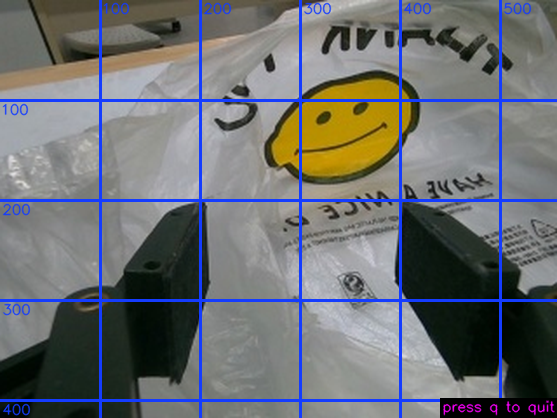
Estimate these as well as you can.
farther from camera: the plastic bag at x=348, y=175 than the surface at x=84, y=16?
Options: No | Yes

No

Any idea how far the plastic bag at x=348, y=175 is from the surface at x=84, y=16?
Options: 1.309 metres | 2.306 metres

1.309 metres

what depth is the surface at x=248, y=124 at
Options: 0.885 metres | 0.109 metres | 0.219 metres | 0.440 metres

0.219 metres

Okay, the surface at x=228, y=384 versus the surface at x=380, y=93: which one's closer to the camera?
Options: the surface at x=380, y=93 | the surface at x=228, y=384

the surface at x=228, y=384

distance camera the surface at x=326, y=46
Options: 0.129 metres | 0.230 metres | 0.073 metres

0.230 metres

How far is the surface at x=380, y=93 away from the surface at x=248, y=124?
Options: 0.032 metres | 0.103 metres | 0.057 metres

0.103 metres

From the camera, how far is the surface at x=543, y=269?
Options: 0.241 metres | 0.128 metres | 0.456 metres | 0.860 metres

0.241 metres

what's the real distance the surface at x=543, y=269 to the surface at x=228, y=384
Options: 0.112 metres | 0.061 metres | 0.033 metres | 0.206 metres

0.206 metres

